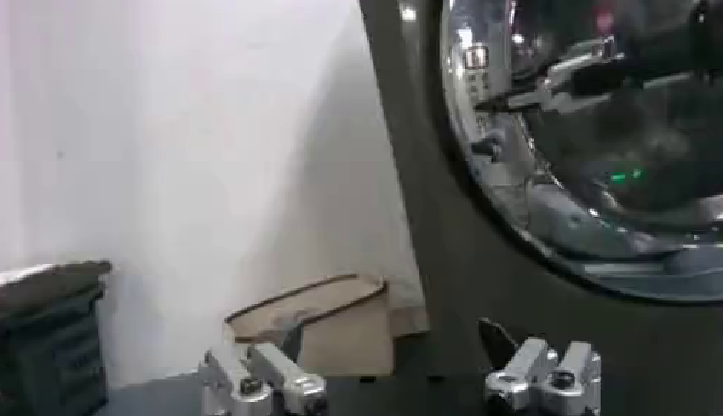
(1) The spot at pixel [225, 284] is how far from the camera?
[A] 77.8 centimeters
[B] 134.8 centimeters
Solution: B
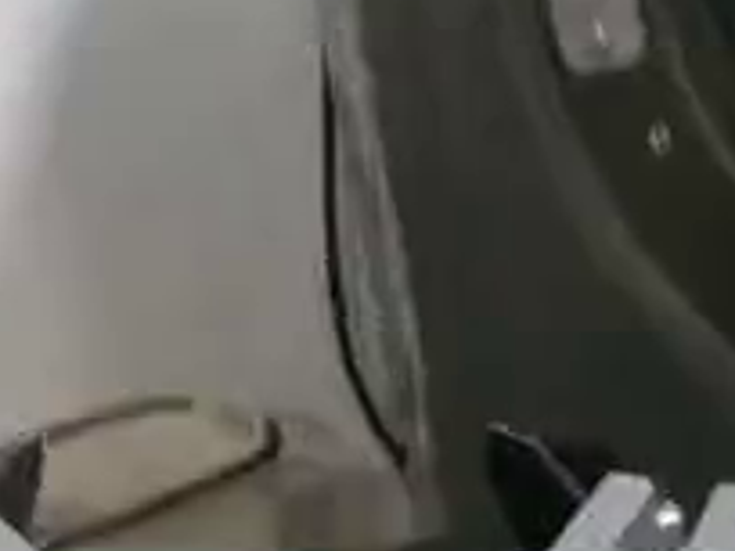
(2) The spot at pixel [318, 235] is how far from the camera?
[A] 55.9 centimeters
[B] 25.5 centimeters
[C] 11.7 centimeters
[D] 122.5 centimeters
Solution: D
